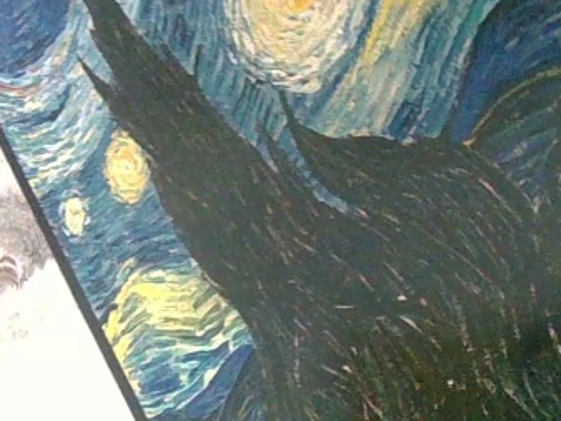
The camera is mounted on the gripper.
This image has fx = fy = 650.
| distance camera to the painted box at pixel (395, 242) (m) | 0.10 |
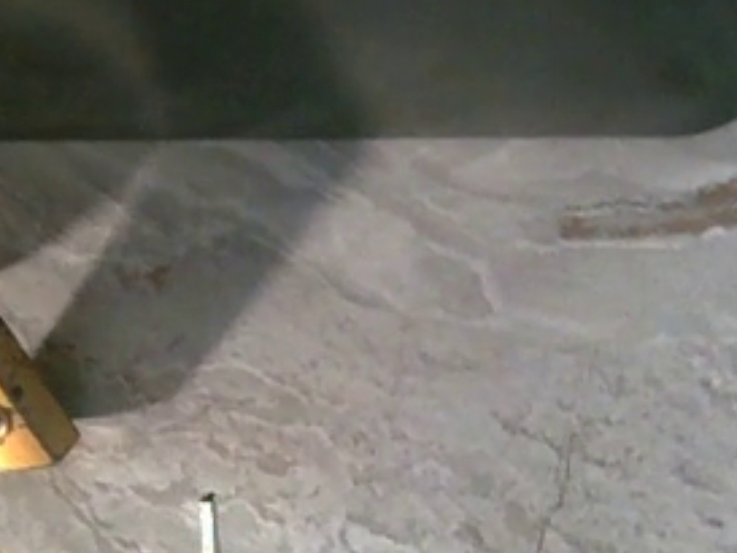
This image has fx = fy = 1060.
| distance camera to the padlock at pixel (9, 416) (m) | 0.16 |
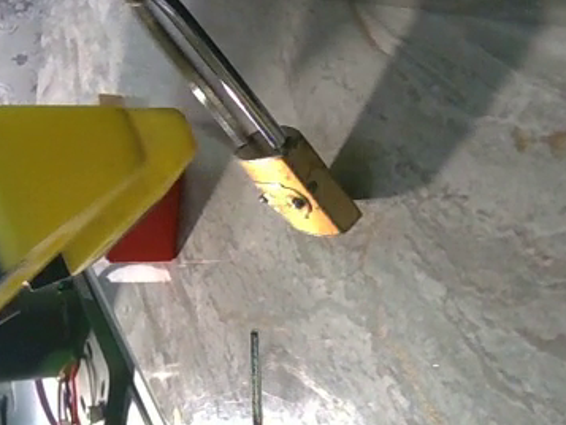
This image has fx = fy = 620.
| distance camera to point (466, 330) (m) | 0.12 |
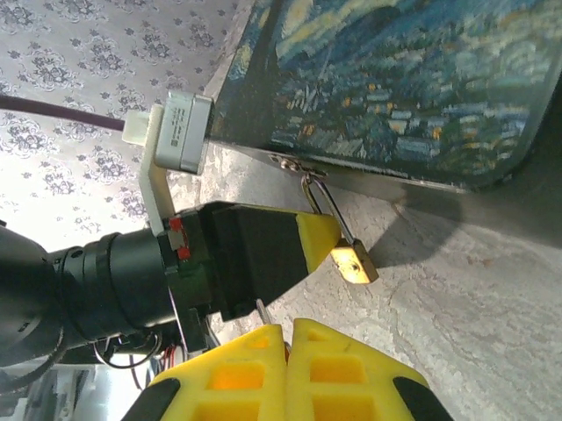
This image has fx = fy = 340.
| distance camera to the key at pixel (261, 309) (m) | 0.17 |
